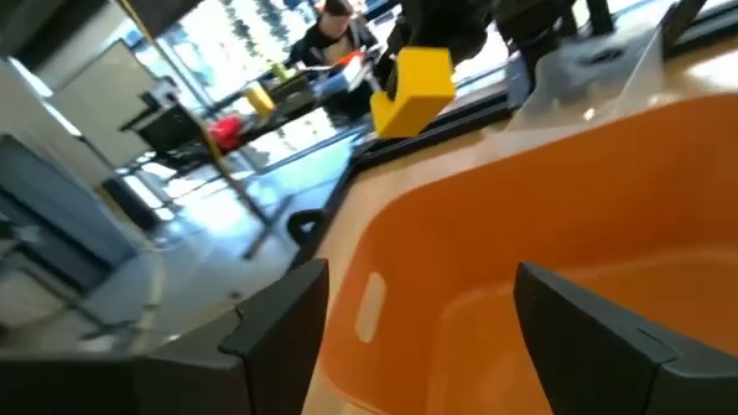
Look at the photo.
In camera coordinates, the spot at pixel column 672, row 34 has a depth of 1.6 feet.
In camera coordinates, the spot at pixel column 187, row 39 has a depth of 12.4 feet.
In camera coordinates, the spot at pixel column 623, row 51 has a depth of 1.6 feet.
In camera coordinates, the spot at pixel column 31, row 312 has a depth of 11.9 feet.
In camera coordinates, the spot at pixel column 285, row 27 has a depth of 11.7 feet.
In camera coordinates, the spot at pixel column 76, row 263 has a depth of 13.3 feet.
The distance separating the spot at pixel column 31, row 312 and the spot at pixel column 466, row 39 is roughly 15.3 feet.
The distance from the camera to the spot at pixel column 466, row 39 comes out to 1.0 feet.
